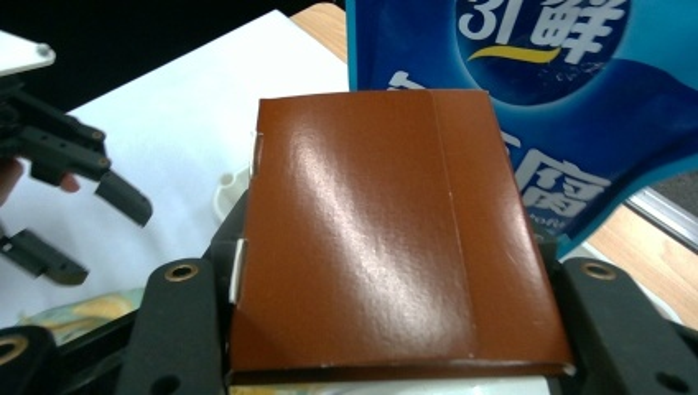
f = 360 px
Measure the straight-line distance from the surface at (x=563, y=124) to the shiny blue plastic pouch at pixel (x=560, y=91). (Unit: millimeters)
14 mm
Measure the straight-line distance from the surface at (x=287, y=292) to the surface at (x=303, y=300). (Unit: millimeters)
4 mm
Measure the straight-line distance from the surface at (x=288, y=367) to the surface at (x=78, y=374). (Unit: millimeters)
38 mm
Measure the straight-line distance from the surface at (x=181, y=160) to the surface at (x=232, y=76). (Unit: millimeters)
131 mm
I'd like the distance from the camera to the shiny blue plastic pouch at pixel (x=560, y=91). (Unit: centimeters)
14.5 cm
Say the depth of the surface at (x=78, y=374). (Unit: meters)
0.063 m
